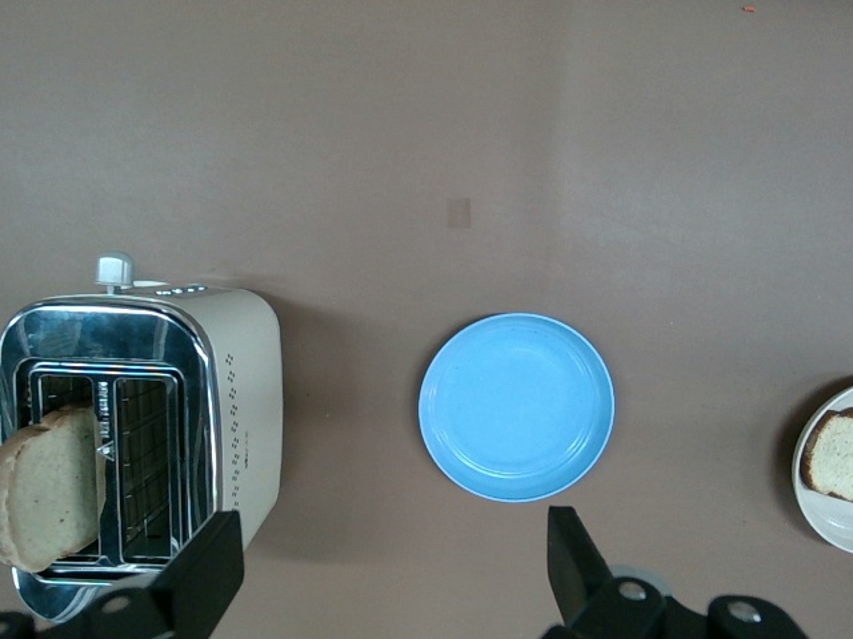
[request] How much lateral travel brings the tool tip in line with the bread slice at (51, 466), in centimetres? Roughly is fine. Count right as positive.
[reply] -25
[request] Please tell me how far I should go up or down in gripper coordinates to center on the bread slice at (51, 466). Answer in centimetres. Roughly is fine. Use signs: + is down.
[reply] 5
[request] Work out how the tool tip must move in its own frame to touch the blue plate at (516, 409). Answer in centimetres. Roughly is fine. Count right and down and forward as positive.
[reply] 10, 6, 37
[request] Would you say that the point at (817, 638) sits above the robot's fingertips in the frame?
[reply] no
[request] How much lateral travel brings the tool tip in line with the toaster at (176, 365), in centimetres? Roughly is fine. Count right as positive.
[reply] -16
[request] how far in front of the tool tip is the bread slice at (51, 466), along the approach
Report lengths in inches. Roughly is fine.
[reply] 7
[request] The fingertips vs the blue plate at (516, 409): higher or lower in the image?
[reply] lower
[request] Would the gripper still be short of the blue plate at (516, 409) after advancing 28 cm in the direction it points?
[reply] yes
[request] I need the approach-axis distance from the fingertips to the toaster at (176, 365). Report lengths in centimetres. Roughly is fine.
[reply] 19
